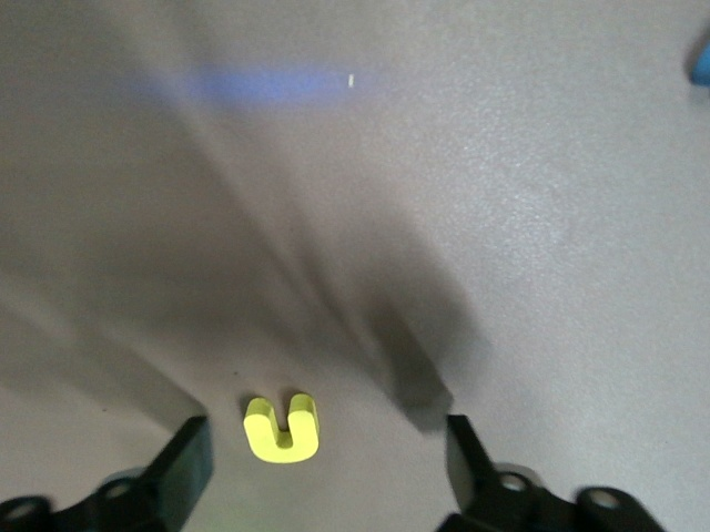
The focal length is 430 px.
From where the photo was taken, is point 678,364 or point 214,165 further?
point 678,364

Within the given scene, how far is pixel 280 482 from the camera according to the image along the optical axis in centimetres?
16.2

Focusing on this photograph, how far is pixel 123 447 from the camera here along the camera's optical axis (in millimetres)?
151

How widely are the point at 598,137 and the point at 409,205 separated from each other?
5.1 centimetres

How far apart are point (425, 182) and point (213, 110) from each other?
5.6 centimetres

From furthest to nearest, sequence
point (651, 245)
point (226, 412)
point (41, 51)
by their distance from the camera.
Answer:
1. point (226, 412)
2. point (651, 245)
3. point (41, 51)

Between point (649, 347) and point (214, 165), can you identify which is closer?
point (214, 165)

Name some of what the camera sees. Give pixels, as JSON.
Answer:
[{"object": "blue letter", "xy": [702, 61]}]

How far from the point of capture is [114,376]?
13.7 cm

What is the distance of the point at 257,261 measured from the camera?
0.121 meters

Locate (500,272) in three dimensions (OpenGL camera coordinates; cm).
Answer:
(4.2, -0.1, -12.5)

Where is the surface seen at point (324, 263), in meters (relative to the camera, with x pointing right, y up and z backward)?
(-0.009, 0.001, -0.122)

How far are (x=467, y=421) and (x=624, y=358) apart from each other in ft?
0.184

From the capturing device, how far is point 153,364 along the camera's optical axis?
0.445 ft

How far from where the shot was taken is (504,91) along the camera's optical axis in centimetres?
10.3

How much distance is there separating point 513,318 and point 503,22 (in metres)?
0.081

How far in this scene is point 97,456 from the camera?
153 mm

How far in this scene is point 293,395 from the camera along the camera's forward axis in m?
0.143
